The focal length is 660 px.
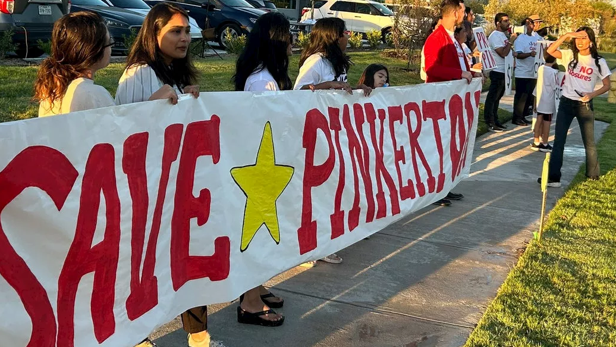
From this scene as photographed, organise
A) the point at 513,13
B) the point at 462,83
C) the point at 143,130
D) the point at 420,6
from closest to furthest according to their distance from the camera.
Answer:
the point at 143,130 → the point at 462,83 → the point at 420,6 → the point at 513,13

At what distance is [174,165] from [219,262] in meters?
0.62

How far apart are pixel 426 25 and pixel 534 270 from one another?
13.4 metres

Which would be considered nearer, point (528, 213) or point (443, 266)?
point (443, 266)

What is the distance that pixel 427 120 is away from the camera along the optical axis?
18.6ft

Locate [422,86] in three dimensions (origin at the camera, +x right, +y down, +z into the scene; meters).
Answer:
(0.95, -0.73, 5.49)

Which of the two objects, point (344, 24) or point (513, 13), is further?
point (513, 13)

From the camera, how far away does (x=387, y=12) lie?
25260 mm

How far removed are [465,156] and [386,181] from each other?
1.81m

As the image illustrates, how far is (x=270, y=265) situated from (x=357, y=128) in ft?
4.50

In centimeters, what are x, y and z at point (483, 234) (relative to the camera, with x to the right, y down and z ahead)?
(156, 54, 589)

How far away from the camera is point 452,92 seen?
240 inches

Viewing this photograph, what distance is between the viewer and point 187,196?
3212mm

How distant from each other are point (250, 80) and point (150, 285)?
1568 millimetres

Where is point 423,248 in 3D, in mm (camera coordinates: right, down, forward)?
(947, 614, 5434)

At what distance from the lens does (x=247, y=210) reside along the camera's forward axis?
3.61 m

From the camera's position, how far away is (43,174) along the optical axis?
239cm

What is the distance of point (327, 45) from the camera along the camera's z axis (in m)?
4.93

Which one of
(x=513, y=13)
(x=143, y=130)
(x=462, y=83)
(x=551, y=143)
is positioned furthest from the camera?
(x=513, y=13)

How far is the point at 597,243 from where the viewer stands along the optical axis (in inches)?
223

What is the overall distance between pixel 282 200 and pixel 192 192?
0.78 metres

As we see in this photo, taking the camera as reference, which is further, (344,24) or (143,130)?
(344,24)

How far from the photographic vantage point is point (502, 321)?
4012 millimetres
